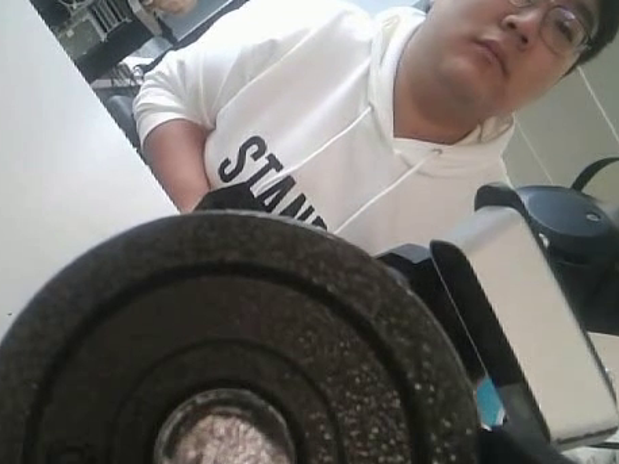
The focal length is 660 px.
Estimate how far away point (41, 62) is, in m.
0.544
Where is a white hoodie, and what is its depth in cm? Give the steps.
Location: (288, 81)
Edge pixels: (190, 47), (506, 177)
Apparent span = sqrt((506 - 190)**2 + (177 - 47)**2) = 342 px
True span ~ 45.3 cm
Distance = focal length * true span / apparent span = 660 * 45.3 / 342 = 87.4 cm
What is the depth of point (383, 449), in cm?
10.7
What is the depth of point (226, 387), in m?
0.110
